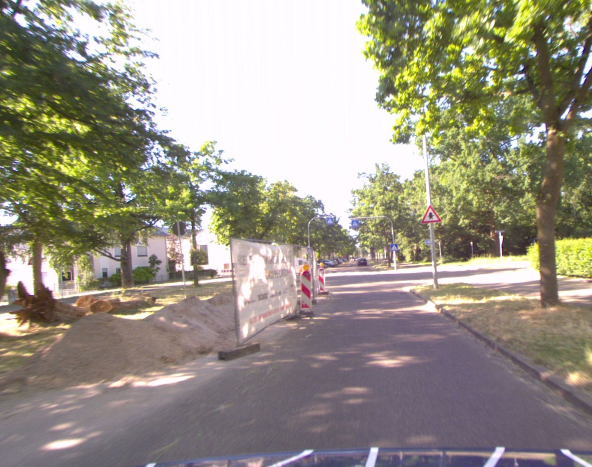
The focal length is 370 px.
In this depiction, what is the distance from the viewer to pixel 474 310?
8.40 m

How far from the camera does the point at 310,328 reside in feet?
30.6

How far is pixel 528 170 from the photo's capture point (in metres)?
31.2

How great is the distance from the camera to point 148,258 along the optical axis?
5806cm

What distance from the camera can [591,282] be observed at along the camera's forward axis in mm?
11516

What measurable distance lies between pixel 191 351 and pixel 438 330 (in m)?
5.00

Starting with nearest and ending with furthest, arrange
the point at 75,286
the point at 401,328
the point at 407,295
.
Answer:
1. the point at 401,328
2. the point at 407,295
3. the point at 75,286

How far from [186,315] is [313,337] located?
2.87m

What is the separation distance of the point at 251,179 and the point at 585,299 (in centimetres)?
2509

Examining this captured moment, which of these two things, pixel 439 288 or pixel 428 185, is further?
pixel 428 185

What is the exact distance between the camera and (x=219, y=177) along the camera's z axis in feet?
98.0

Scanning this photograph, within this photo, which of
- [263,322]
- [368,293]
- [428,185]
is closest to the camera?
[263,322]

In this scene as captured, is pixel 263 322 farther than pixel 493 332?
Yes

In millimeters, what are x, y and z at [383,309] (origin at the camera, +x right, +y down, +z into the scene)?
(2840, 2438, 11455)

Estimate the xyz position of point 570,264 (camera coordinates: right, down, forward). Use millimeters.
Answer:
(10525, 1129, 12352)

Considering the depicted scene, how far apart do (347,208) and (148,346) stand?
60.0 meters

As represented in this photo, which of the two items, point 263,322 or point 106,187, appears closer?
point 263,322

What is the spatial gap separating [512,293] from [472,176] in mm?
25208

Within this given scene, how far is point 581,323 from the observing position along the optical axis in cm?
575

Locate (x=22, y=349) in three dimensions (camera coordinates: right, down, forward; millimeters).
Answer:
(-5810, 2604, 9505)

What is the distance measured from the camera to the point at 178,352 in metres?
6.99

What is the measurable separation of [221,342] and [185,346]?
4.51 feet

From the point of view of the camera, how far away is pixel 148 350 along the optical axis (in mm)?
6808
